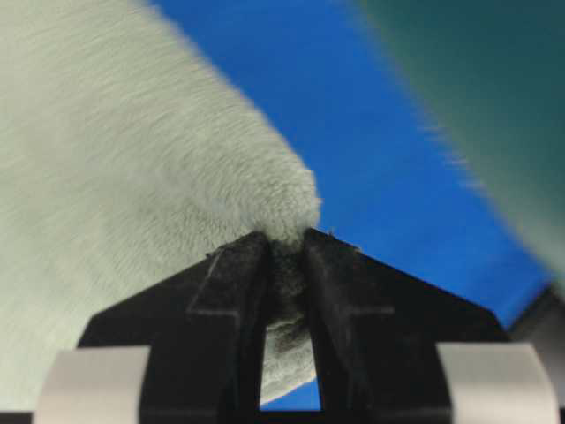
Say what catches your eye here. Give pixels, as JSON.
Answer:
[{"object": "bath towel", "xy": [133, 177]}]

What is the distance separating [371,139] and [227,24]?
0.156 meters

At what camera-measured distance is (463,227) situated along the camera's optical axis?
52.1 centimetres

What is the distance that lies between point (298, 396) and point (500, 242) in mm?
240

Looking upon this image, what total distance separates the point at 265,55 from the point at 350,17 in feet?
0.283

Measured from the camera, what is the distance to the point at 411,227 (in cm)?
50.1

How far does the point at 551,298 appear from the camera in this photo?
531mm

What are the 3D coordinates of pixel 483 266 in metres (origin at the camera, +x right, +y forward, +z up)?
(0.185, 0.520, -0.042)

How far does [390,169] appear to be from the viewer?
0.505 meters

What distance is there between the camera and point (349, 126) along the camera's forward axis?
0.498m

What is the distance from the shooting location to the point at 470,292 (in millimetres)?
508

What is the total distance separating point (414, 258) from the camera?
1.624ft

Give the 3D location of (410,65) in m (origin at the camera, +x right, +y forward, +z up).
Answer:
(0.106, 0.464, 0.125)

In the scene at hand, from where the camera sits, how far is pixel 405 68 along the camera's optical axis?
1.555ft

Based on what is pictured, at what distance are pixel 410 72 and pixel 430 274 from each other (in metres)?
0.171
